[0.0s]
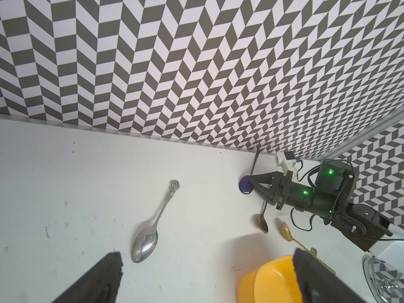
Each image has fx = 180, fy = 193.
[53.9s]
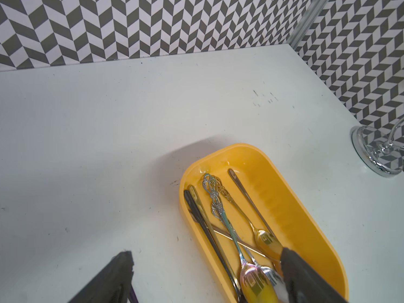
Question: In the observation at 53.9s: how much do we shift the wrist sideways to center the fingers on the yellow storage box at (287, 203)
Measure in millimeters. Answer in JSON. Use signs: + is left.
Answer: {"left_mm": -143}

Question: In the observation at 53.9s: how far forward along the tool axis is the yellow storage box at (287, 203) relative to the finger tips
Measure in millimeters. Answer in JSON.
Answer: {"value_mm": 164}

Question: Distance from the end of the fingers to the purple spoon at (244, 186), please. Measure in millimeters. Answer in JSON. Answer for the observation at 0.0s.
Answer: {"value_mm": 429}

